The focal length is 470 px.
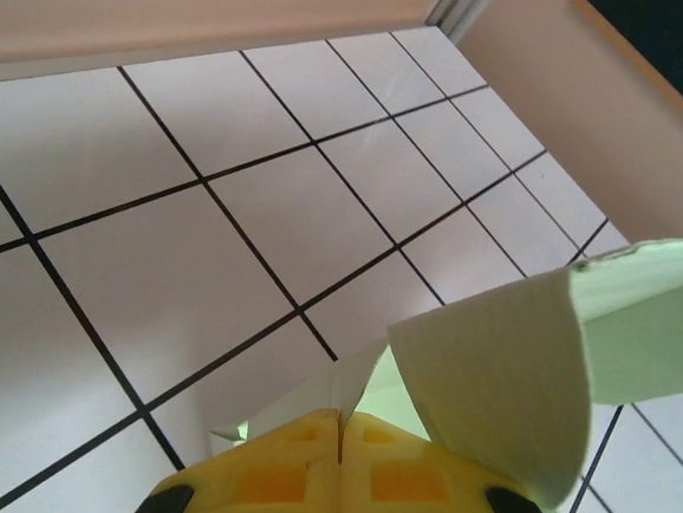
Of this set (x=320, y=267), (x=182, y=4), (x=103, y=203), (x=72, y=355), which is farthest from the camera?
(x=182, y=4)

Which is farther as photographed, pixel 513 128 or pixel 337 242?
pixel 513 128

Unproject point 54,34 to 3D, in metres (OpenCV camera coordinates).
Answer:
(-0.176, -0.136, 0.282)

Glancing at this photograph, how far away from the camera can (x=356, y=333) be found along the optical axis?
0.282 m

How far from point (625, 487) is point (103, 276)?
0.362m

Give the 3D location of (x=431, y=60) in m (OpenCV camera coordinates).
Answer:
(0.097, -0.211, 0.509)

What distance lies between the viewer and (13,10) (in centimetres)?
26.0

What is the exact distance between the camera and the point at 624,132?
533 millimetres

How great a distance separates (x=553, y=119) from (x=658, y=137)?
112 mm

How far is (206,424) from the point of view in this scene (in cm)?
21.5

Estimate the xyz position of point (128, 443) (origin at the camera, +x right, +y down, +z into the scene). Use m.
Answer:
(-0.092, 0.081, 0.196)

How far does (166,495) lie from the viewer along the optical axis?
0.200 ft

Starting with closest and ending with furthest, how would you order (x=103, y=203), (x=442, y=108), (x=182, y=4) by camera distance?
(x=103, y=203), (x=182, y=4), (x=442, y=108)

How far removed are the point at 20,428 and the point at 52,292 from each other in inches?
2.41

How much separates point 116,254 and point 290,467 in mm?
200

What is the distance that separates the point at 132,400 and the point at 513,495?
0.616 ft

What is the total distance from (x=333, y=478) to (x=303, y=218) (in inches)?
9.86

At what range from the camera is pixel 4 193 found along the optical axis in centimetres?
22.4

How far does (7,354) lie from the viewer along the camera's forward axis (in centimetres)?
19.2

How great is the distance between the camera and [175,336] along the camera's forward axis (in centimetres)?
22.9

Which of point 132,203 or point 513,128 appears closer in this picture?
point 132,203

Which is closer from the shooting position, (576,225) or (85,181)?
(85,181)

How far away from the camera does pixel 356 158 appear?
0.365 meters
